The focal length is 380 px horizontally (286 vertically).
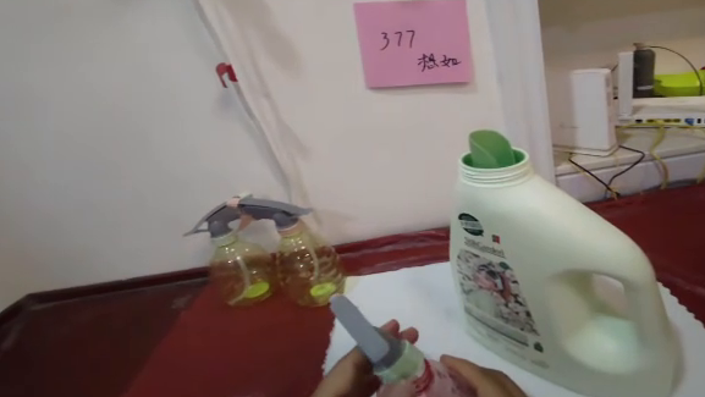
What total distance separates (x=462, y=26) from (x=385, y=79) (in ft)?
0.432

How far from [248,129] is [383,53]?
0.225 metres

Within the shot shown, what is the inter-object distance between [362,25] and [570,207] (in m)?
0.361

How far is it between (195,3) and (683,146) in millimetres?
737

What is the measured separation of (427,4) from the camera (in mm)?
402

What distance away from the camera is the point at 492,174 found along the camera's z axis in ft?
0.926

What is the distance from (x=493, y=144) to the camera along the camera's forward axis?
0.283 meters

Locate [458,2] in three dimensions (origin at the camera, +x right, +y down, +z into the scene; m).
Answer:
(0.123, -0.309, 0.397)

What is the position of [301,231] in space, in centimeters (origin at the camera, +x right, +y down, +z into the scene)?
(-5.6, 4.7, 51.1)

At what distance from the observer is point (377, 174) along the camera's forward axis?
574 millimetres

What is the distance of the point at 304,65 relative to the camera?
0.473m

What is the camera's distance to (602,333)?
0.315 meters

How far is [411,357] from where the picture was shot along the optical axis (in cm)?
28.3

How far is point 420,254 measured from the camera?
579 mm

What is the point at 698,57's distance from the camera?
29.02 inches

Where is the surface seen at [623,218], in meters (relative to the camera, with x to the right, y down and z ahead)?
(0.408, 0.046, 0.538)
